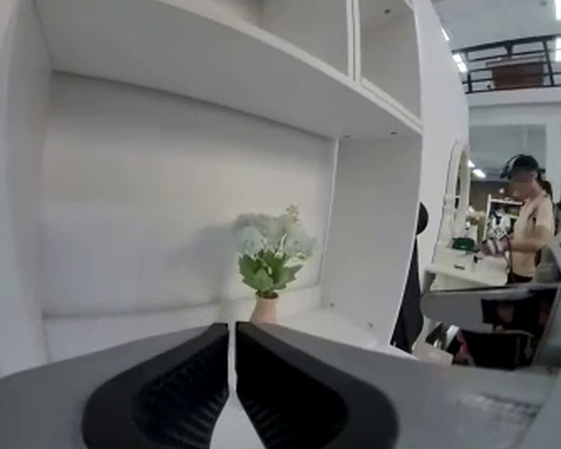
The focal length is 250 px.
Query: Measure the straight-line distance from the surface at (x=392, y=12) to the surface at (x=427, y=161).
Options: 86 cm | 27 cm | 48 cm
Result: 86 cm
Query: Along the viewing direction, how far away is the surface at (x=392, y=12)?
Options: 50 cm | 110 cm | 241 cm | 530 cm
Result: 50 cm
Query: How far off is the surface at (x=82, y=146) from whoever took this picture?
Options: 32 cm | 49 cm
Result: 32 cm
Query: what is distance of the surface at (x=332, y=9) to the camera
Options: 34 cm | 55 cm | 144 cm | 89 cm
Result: 34 cm
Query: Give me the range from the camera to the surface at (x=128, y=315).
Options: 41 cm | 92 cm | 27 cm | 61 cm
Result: 41 cm
